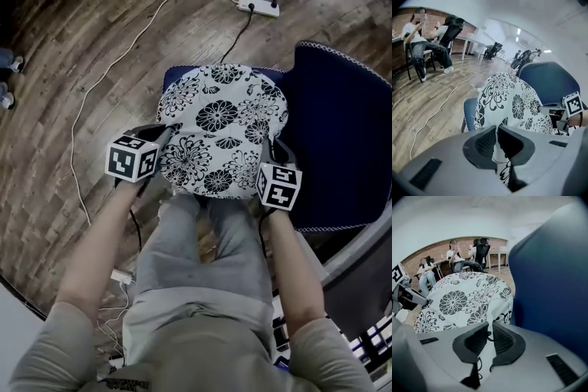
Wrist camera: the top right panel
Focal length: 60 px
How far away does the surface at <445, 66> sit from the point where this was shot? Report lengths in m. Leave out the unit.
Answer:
0.90
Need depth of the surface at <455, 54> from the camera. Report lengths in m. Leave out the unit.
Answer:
2.03
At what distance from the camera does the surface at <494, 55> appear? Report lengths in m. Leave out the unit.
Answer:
2.80
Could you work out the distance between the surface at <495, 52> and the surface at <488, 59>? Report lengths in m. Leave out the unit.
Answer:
0.70
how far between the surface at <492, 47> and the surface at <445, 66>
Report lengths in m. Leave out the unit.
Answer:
2.65
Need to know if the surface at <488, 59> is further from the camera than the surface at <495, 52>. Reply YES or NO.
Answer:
YES.
